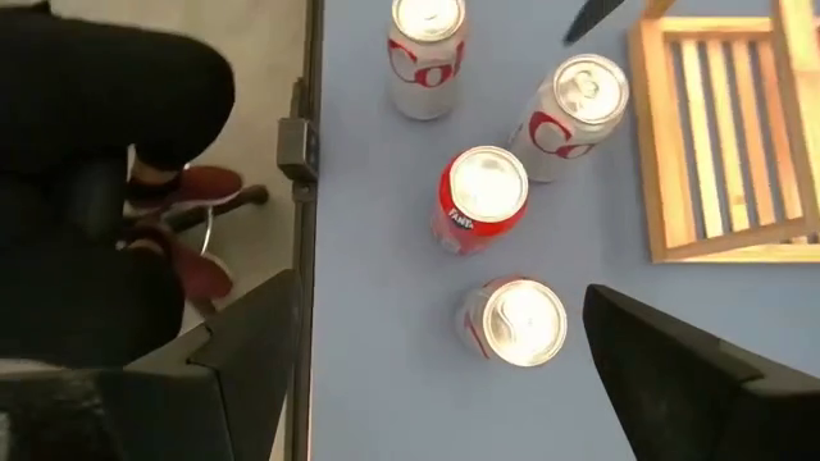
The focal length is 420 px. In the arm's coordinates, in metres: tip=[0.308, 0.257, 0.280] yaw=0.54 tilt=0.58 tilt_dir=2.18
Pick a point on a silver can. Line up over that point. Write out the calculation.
Silver can: pixel (520, 319)
Going straight down, the gripper lands at: (443, 315)
Gap right in the image ≈ 0.049 m
Gap up in the image ≈ -0.005 m
Image right, in the arm's axes = (cos(yaw), sin(yaw)) = (cos(0.54), sin(0.54)) = (0.858, 0.514)
Image up, in the arm's axes = (-sin(yaw), cos(yaw)) = (-0.514, 0.858)
Move = gap right × image right + gap up × image up = 0.049 × (0.858, 0.514) + (-0.005) × (-0.514, 0.858) = (0.045, 0.021) m
Target = tip + move = (0.308, 0.257) + (0.045, 0.021) = (0.353, 0.278) m
Distance to move = √(0.045² + 0.021²) = 0.050 m
Lined up already (within 0.02 m)? 0.050 ≥ 0.02, so no
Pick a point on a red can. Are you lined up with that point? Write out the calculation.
Red can: pixel (481, 199)
Going straight down, the gripper lands at: (443, 315)
Gap right in the image ≈ 0.024 m
Gap up in the image ≈ 0.073 m
Image right, in the arm's axes = (cos(yaw), sin(yaw)) = (cos(0.54), sin(0.54)) = (0.858, 0.514)
Image up, in the arm's axes = (-sin(yaw), cos(yaw)) = (-0.514, 0.858)
Move = gap right × image right + gap up × image up = 0.024 × (0.858, 0.514) + 0.073 × (-0.514, 0.858) = (-0.017, 0.075) m
Target = tip + move = (0.308, 0.257) + (-0.017, 0.075) = (0.291, 0.332) m
Distance to move = √((-0.017)² + 0.075²) = 0.077 m
Lined up (within 0.02 m)? 0.077 ≥ 0.02, so no
